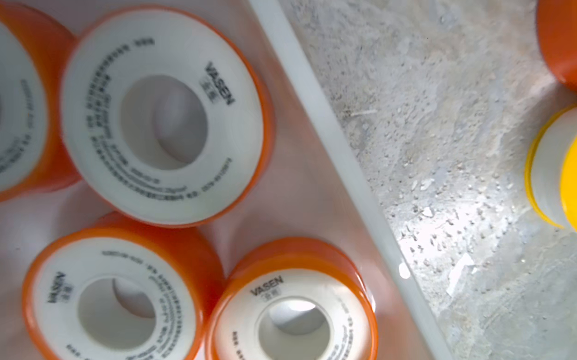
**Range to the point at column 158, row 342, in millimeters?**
140

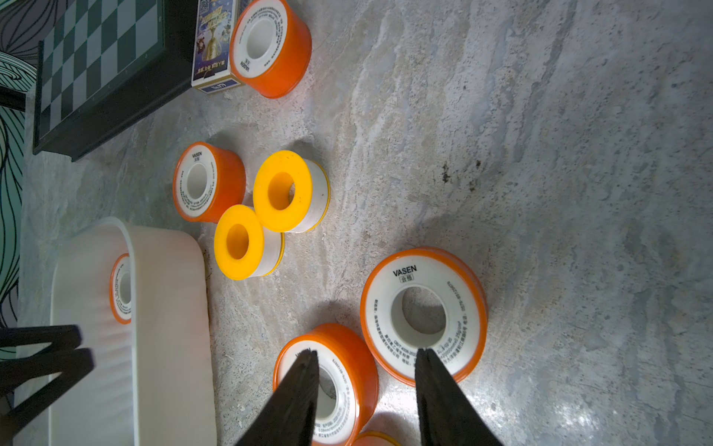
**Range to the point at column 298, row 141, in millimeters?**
208

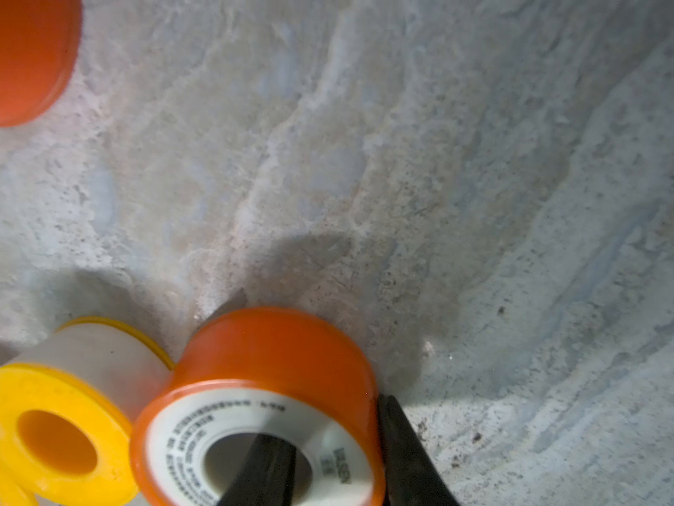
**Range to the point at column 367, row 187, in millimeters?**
76

